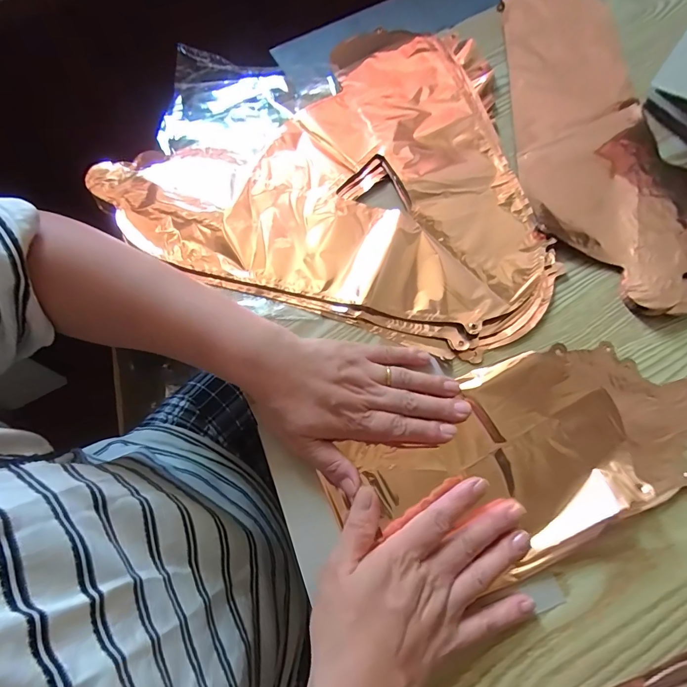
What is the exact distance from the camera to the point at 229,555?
1.078 ft

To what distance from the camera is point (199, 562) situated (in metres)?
0.30

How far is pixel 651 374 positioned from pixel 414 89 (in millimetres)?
371

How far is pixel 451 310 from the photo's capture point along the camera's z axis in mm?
339

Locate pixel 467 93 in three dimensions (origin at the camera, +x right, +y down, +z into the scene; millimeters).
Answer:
(137, -276, 430)

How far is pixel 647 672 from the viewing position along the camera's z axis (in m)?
0.25

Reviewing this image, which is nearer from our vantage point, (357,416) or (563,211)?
(357,416)

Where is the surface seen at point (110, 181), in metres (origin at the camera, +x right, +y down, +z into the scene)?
(-0.235, -0.164, 0.394)

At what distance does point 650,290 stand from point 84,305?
0.45 metres

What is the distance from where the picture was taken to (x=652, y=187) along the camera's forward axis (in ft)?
1.23

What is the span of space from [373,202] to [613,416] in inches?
10.97

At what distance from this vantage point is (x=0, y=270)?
0.23 m

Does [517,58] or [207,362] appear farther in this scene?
[517,58]

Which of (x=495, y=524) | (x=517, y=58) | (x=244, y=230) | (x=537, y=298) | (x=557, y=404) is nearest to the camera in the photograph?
(x=495, y=524)

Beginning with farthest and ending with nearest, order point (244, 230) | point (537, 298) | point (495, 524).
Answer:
point (244, 230)
point (537, 298)
point (495, 524)

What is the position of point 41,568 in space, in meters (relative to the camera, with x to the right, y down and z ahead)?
(-0.146, 0.109, 0.188)

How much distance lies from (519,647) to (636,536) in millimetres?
114

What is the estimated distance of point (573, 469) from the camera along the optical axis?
0.956 feet

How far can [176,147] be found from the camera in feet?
1.40

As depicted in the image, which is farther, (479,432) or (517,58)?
(517,58)

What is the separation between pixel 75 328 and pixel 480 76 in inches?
18.90

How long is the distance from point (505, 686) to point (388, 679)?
97mm

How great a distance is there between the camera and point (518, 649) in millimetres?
261
